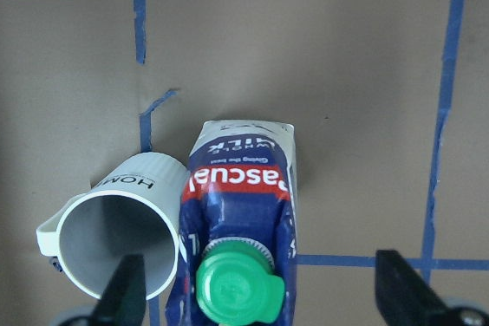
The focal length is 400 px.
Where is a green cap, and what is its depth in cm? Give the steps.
Location: (238, 291)
Endpoints: (196, 283), (283, 283)
Apparent size = 283 - 196 = 87 px
Physical size ≈ 3.3 cm
Depth = focal length * physical size / apparent size = 400 * 3.3 / 87 = 15.2 cm
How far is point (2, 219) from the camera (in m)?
0.376
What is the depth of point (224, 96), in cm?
33.3
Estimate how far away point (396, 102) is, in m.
0.322
